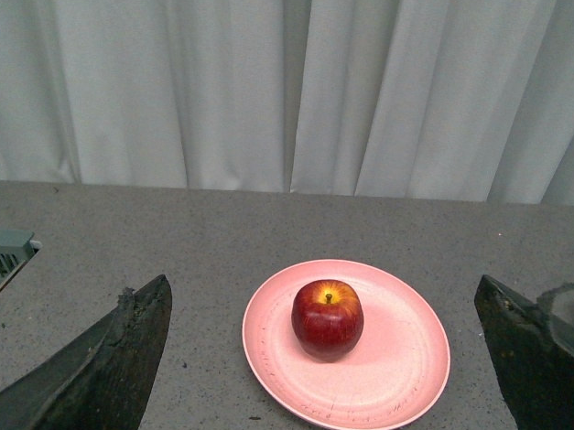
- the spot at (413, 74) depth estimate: 588 mm.
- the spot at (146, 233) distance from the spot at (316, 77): 372 mm.
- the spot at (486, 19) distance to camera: 553 mm.
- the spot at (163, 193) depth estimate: 695 mm.
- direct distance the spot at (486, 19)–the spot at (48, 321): 733 mm.
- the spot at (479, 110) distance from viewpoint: 626 mm.
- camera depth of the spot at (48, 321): 428 mm.
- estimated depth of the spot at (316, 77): 589 mm.
